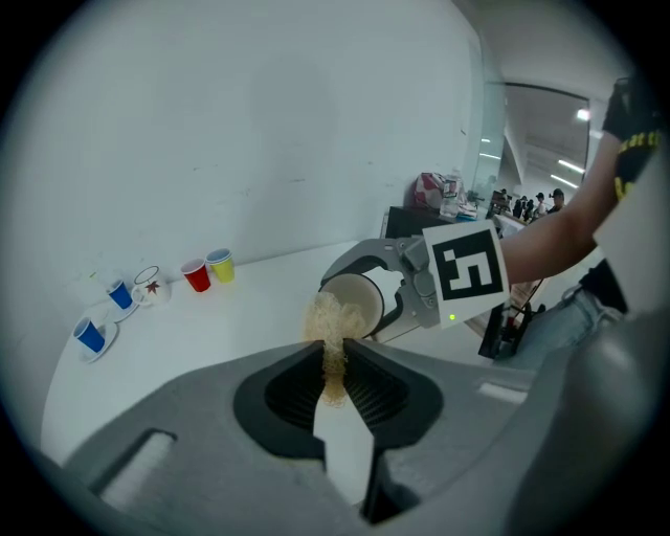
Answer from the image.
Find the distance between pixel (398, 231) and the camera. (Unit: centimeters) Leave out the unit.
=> 67.0
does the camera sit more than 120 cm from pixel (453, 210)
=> no
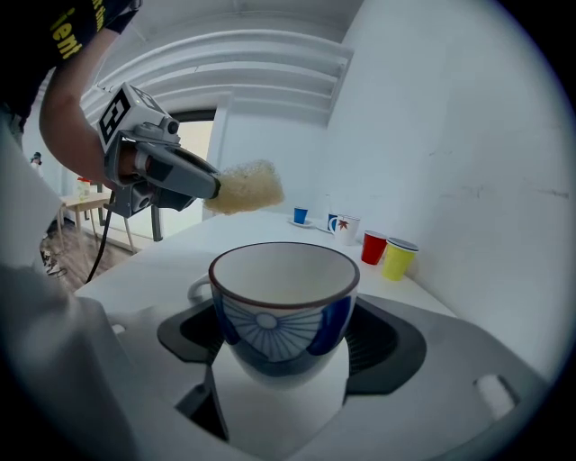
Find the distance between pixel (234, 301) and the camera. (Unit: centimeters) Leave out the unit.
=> 5.5
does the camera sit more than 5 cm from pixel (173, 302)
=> yes
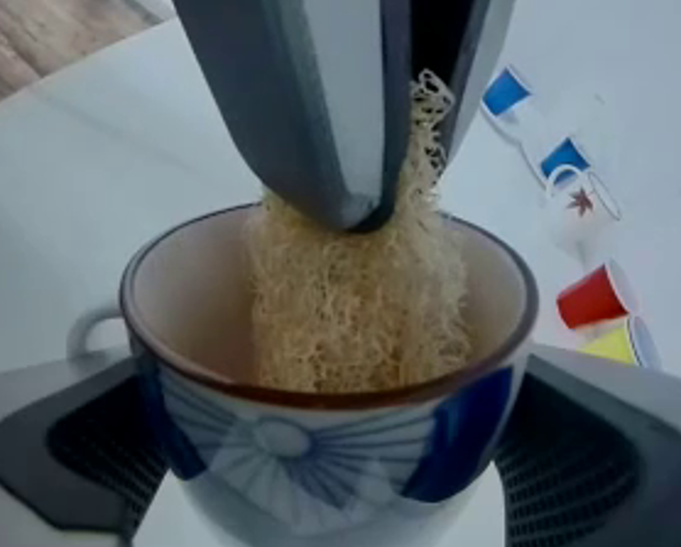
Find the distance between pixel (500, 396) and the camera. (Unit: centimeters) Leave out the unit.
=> 7.5
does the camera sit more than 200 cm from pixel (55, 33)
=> no
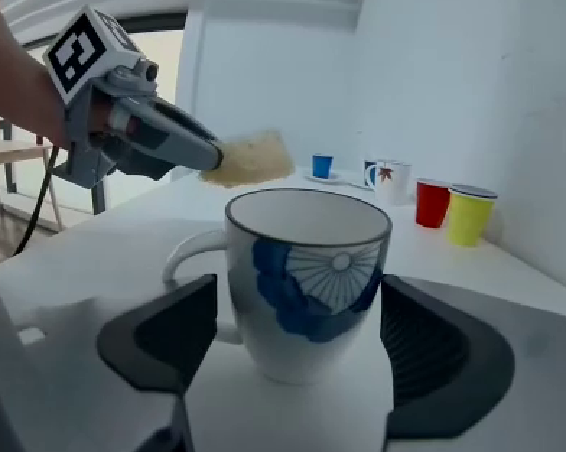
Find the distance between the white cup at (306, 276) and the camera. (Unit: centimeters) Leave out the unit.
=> 6.4
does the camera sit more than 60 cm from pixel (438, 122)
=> no
